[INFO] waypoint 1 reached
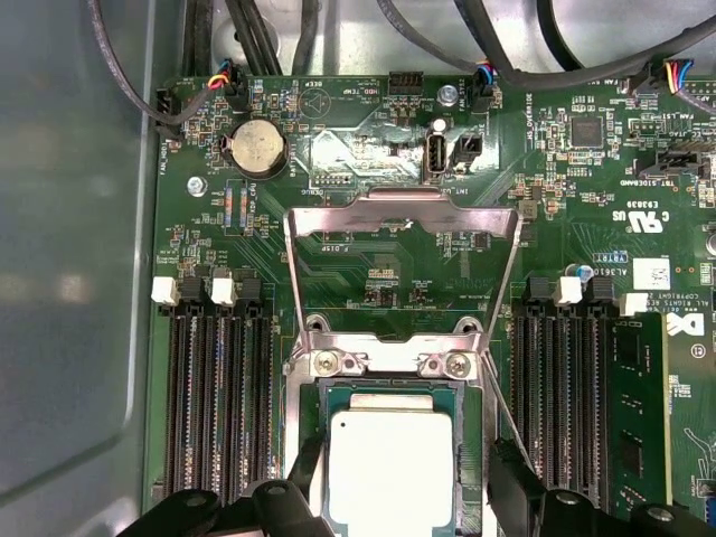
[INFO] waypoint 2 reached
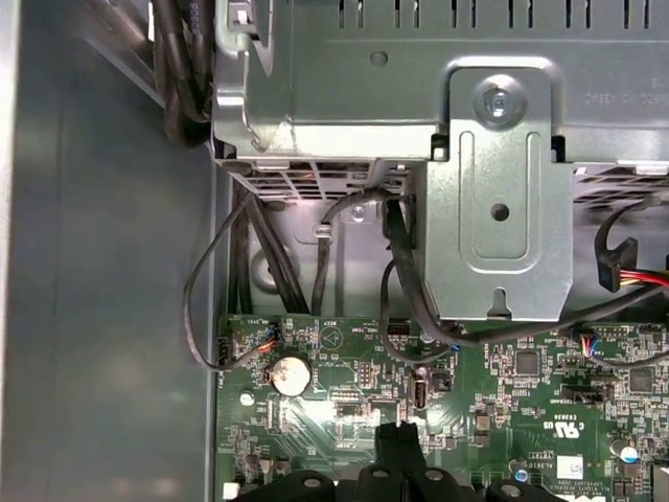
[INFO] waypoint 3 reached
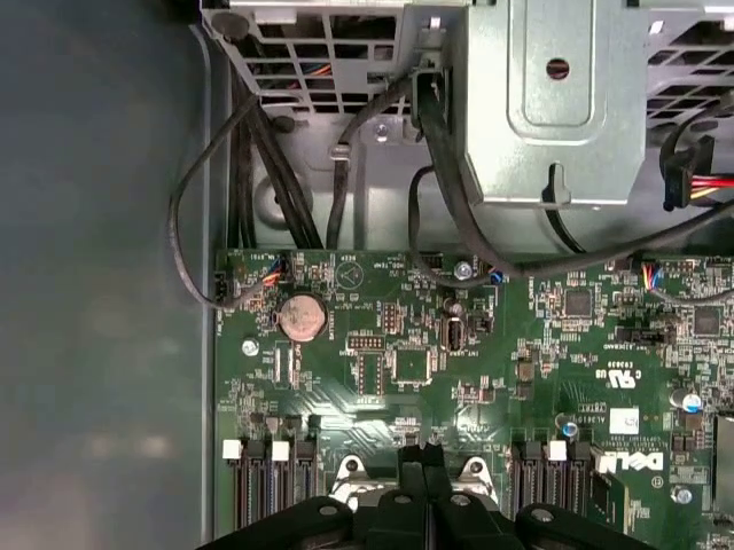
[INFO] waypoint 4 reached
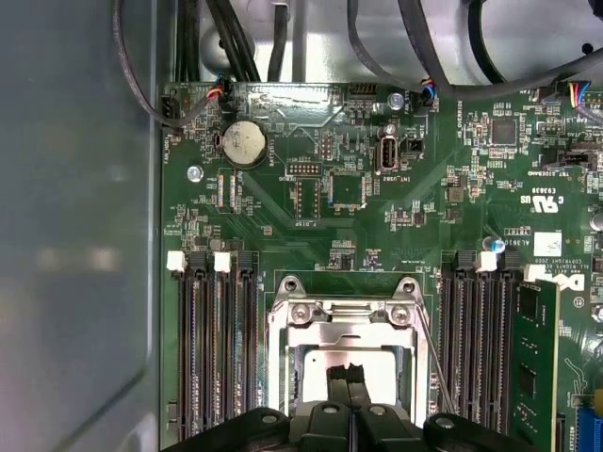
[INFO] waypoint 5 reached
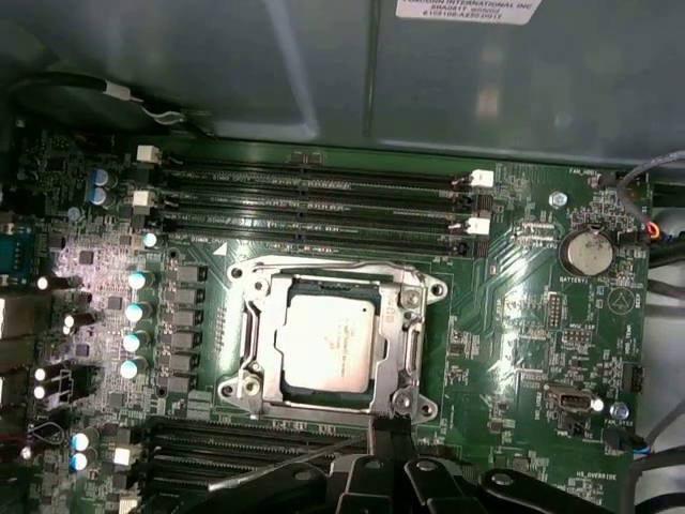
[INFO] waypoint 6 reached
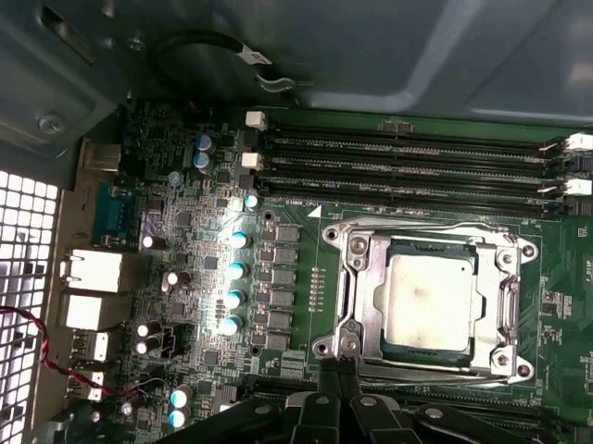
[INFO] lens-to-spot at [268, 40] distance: 14 cm
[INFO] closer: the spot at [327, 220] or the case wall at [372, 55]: The case wall at [372, 55]
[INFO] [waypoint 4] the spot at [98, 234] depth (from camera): 13 cm
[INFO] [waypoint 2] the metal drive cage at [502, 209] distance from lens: 14 cm
